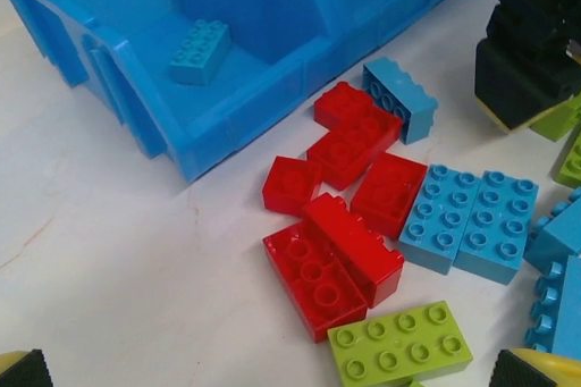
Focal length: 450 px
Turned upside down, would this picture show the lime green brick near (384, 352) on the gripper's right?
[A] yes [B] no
B
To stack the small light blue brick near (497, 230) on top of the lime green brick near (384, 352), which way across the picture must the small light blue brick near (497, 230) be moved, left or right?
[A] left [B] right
A
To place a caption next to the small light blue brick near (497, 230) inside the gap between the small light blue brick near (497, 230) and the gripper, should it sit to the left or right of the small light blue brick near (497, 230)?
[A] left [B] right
A
